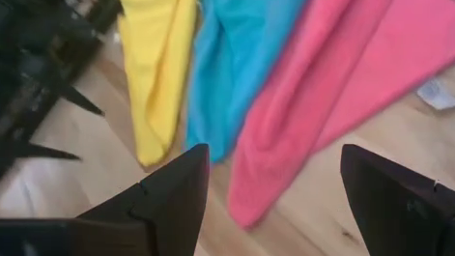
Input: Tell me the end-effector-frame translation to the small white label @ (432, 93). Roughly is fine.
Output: In the end effector's frame, the offset from the fingertips to the small white label @ (432, 93) is 0.14m to the right, 0.03m down and 0.15m forward.
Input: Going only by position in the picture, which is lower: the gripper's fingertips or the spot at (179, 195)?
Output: In the picture, the spot at (179, 195) appears lower than the gripper's fingertips.
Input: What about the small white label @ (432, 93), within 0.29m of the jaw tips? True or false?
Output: True
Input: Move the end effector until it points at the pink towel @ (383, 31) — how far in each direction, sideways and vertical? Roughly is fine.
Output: Centering the claw on the pink towel @ (383, 31) means moving it 0.12m to the right and 0.01m up.
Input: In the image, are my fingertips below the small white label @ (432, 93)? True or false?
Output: True.
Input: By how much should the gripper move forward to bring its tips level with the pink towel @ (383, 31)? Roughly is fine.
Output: Looking down the gripper's axis, the fingertips are behind the pink towel @ (383, 31) by 0.20m.
